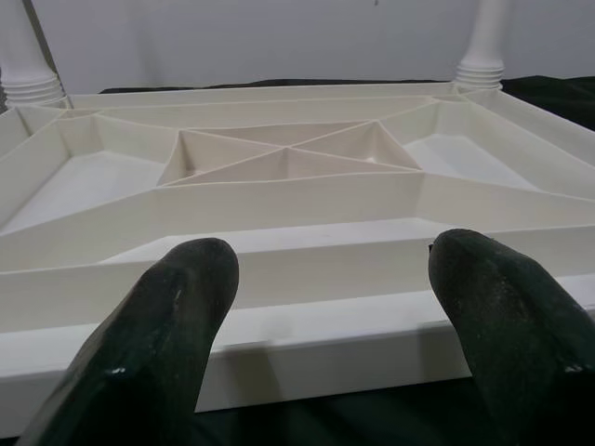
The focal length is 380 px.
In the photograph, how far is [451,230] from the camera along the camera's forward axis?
3.81 inches

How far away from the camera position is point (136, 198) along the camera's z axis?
0.186 meters

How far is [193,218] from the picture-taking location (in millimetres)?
199

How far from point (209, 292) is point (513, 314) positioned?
61 mm

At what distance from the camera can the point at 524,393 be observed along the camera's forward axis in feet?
0.210

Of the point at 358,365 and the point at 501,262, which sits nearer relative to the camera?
the point at 501,262

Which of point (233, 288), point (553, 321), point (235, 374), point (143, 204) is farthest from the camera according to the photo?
point (143, 204)

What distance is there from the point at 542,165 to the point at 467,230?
0.609 feet

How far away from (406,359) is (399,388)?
15 millimetres

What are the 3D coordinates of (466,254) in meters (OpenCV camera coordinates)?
(0.037, 0.007, 0.085)

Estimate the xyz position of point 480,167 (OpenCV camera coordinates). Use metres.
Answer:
(0.127, -0.038, 0.266)

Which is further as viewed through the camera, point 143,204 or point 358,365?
point 143,204

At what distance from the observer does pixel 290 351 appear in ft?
0.424

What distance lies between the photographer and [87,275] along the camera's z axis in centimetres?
13.9

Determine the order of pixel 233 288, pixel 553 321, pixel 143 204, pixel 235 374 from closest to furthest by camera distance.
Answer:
pixel 553 321, pixel 233 288, pixel 235 374, pixel 143 204

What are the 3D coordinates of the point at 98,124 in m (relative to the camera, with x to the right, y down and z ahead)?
(-0.157, -0.075, 0.290)

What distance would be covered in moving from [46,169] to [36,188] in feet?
0.086

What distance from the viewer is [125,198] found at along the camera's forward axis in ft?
0.602

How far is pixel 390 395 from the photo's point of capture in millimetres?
141

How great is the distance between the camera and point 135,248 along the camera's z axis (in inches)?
7.37

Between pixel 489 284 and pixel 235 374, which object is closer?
pixel 489 284

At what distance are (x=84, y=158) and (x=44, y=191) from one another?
0.056 metres
